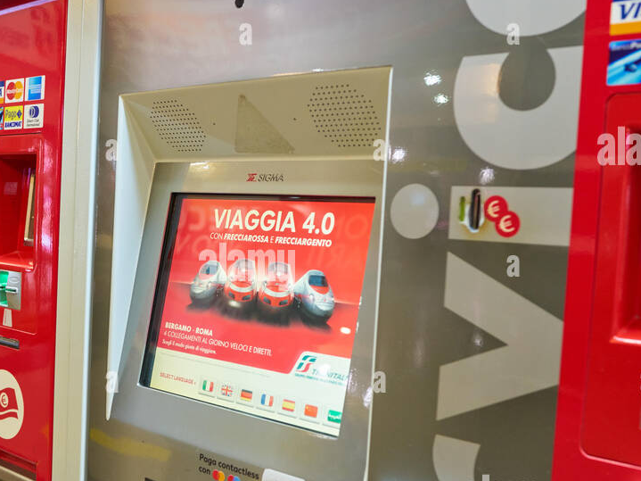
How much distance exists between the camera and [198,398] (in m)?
1.67

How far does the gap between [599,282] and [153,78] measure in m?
1.07

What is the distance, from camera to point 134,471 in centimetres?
173

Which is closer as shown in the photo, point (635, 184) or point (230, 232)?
point (635, 184)

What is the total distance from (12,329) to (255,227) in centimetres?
80

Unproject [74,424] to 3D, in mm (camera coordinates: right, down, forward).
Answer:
(-629, 468, 1821)

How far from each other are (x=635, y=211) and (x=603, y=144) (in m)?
0.11

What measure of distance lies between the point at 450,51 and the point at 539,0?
0.51 feet

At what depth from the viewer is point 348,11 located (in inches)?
56.8

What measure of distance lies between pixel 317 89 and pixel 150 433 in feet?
2.85

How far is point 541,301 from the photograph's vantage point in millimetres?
1206

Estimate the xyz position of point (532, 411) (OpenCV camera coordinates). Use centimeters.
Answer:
(34, 28, 121)

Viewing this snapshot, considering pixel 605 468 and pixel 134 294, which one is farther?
pixel 134 294

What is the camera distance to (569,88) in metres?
1.20

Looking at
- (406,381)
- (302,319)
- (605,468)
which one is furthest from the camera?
(302,319)

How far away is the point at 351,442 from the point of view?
1420 mm

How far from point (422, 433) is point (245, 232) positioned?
64 centimetres

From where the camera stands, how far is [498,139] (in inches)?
49.4

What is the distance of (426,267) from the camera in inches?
52.2

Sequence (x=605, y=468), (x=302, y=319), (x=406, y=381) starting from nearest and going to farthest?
(x=605, y=468)
(x=406, y=381)
(x=302, y=319)

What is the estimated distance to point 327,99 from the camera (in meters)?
1.50

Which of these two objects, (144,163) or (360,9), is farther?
(144,163)

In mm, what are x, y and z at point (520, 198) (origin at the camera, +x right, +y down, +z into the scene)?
(314, -64, 1230)
